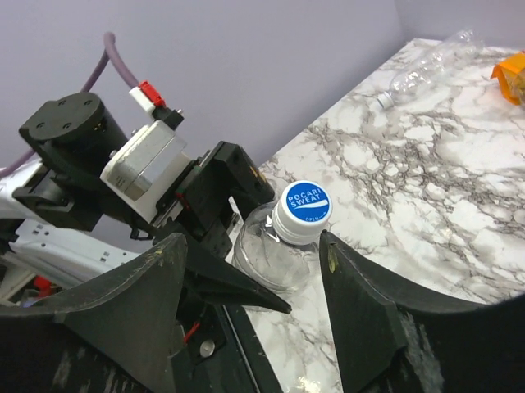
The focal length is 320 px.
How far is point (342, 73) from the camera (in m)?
0.82
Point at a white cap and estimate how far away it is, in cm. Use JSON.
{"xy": [301, 213], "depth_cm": 17.4}
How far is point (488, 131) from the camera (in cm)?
52.5
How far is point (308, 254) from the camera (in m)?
0.21
